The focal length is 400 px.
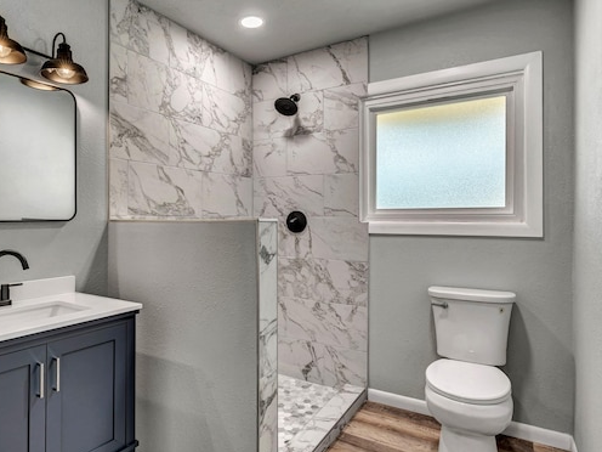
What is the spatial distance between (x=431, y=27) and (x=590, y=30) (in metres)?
1.05

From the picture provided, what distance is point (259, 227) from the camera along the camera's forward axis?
1612mm

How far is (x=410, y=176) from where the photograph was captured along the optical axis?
283cm

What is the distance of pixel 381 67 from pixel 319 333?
76.8 inches

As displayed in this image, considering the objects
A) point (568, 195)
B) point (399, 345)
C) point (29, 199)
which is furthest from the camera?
point (399, 345)

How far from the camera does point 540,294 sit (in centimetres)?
240

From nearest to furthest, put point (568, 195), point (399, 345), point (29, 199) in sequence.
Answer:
point (29, 199) → point (568, 195) → point (399, 345)

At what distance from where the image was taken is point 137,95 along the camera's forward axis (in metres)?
2.32

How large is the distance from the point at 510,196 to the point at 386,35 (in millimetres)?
1337

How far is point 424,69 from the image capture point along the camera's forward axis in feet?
8.84

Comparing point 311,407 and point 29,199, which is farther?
point 311,407

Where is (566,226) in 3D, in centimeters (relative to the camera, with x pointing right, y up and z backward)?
(146, 0, -233)

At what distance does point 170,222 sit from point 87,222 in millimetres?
542

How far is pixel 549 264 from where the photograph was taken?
237 cm

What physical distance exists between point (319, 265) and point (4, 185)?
2.03 m

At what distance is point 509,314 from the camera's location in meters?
2.39

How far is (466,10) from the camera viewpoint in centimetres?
258

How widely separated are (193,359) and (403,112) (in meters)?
2.09

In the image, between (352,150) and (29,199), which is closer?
(29,199)

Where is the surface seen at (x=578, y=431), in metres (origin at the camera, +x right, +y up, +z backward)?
(1.41, -1.05, -2.15)

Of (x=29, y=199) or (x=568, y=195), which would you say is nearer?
(x=29, y=199)

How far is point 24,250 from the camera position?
180 cm

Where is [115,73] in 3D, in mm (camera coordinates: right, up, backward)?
(-1039, 853, -2193)
